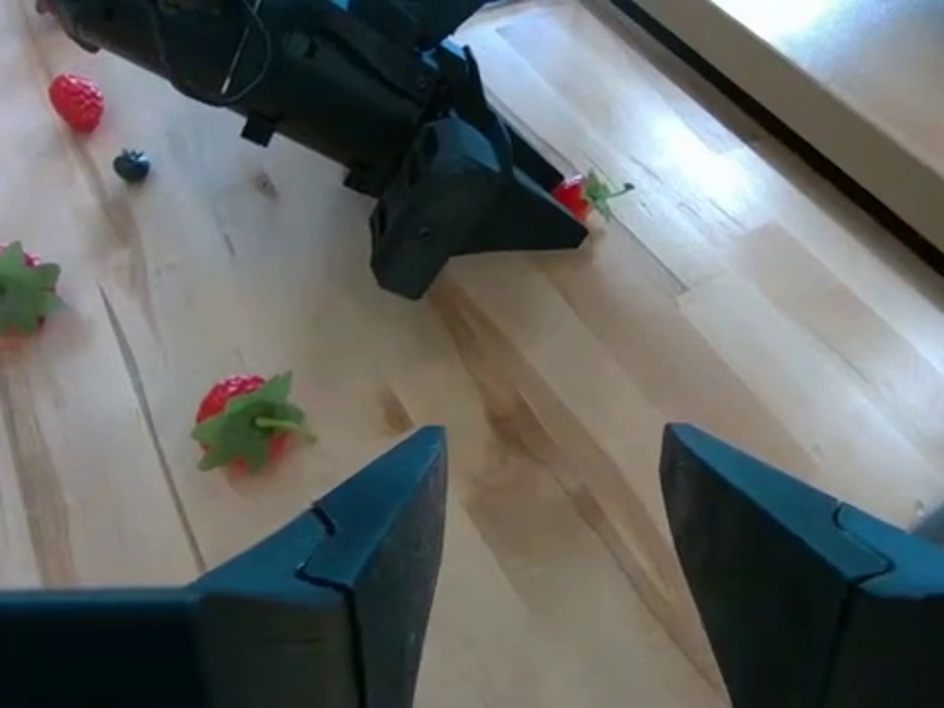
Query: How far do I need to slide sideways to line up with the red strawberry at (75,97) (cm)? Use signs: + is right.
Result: -22.3
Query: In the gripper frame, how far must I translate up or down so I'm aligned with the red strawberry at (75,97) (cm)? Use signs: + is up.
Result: 6.4
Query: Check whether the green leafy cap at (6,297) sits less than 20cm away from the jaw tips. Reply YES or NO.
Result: NO
